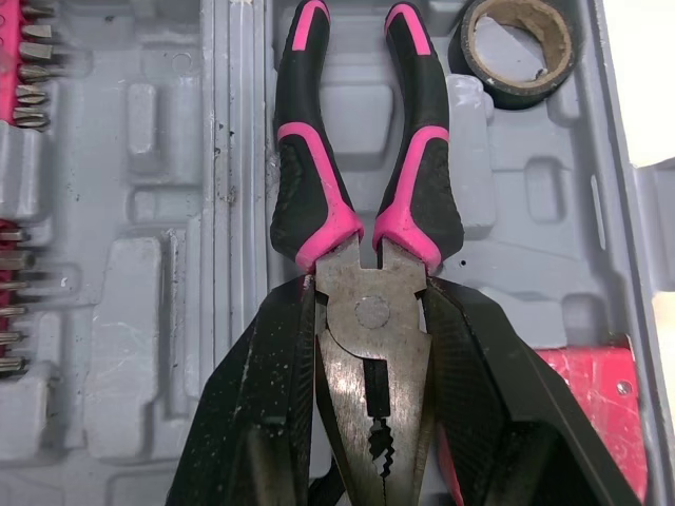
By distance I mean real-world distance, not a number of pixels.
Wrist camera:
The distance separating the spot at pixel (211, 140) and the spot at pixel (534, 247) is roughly 0.109 m.
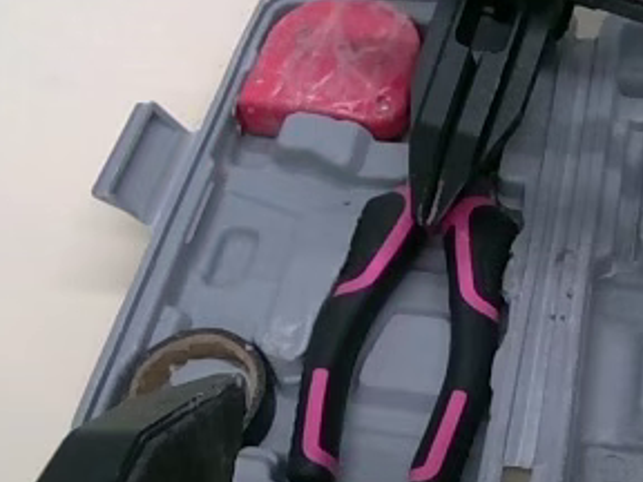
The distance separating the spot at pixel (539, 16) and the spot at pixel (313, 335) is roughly 0.110 m.
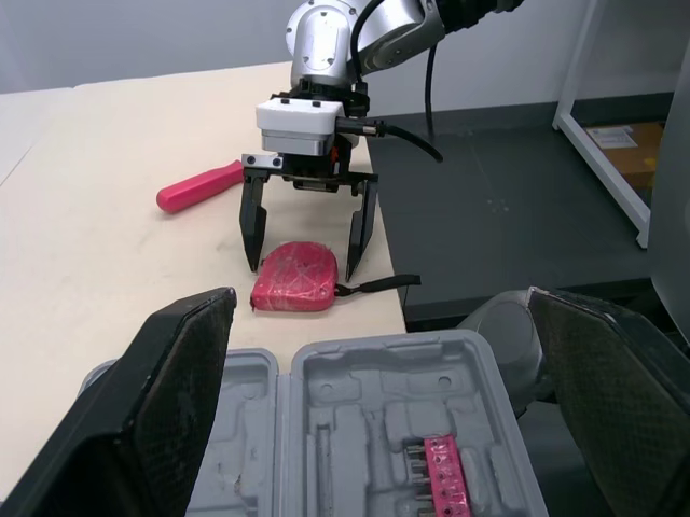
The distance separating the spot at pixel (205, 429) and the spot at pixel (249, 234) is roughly 0.241 m.
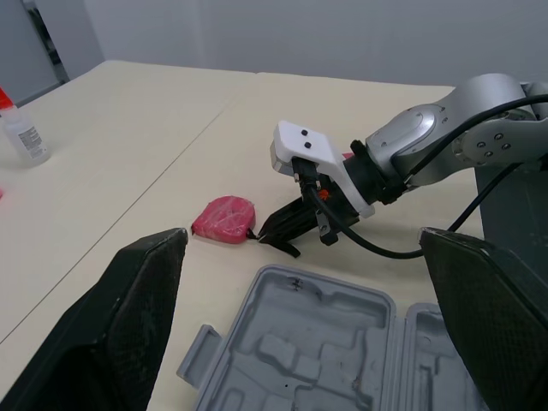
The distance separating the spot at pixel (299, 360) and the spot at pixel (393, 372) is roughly 0.066 m.
